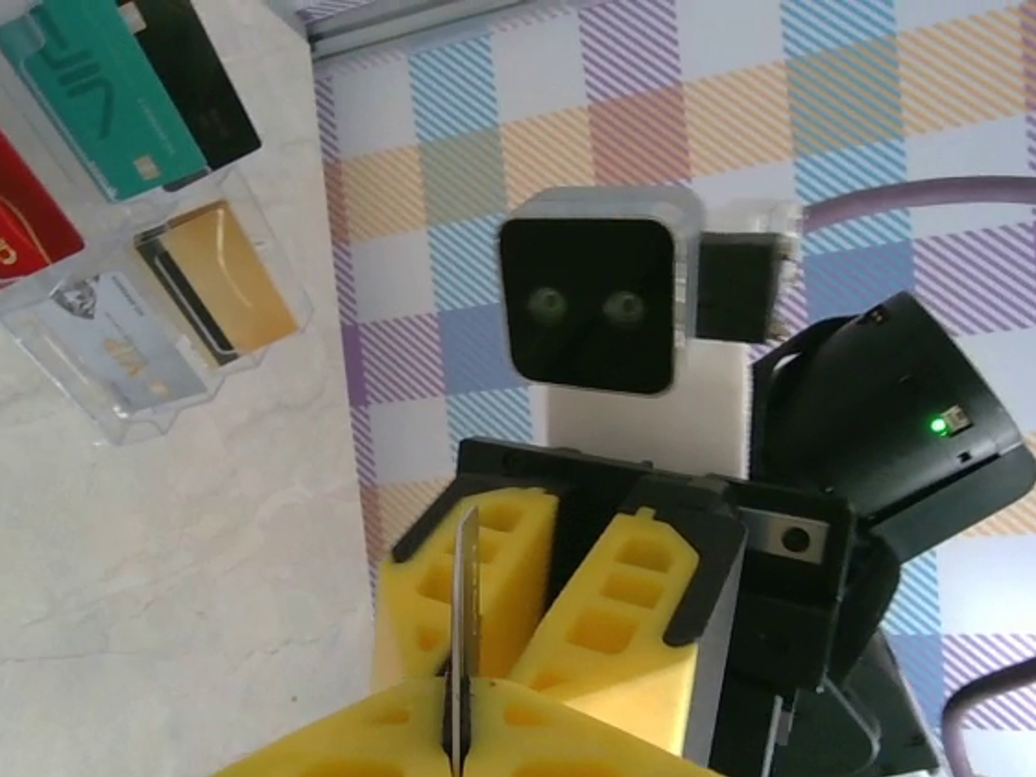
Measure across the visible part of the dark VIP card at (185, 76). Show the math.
Real span: about 3.0 cm
Edge pixels: (166, 88), (219, 57)
Apparent span = sqrt((219 - 166)^2 + (88 - 57)^2) = 61 px
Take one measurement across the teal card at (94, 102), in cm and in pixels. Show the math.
Real span: about 5.0 cm
Edge pixels: (60, 122), (152, 70)
Apparent span = sqrt((152 - 60)^2 + (122 - 70)^2) = 106 px
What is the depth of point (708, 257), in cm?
15.1
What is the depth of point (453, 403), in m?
0.765
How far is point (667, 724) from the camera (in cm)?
11.5
